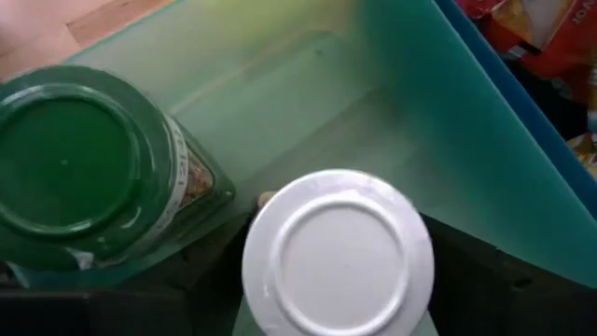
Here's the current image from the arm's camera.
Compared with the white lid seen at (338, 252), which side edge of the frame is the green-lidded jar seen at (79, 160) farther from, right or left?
right

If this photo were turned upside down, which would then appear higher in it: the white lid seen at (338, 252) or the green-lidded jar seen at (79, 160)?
the white lid

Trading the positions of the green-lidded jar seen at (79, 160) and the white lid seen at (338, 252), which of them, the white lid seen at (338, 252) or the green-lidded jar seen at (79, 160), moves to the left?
the white lid

